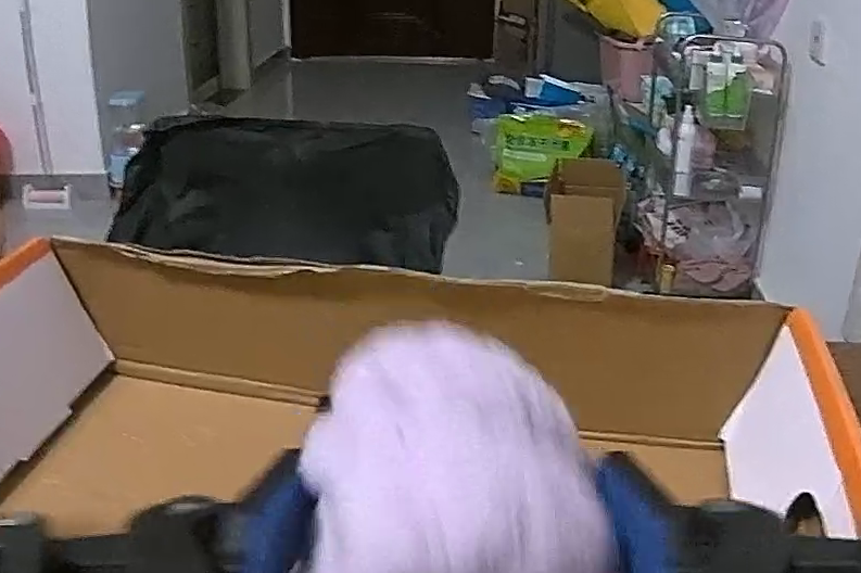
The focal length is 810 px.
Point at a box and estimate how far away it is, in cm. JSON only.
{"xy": [586, 192], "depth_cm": 199.3}
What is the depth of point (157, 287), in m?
0.335
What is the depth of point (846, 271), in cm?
137.3
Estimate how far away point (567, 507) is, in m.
0.106
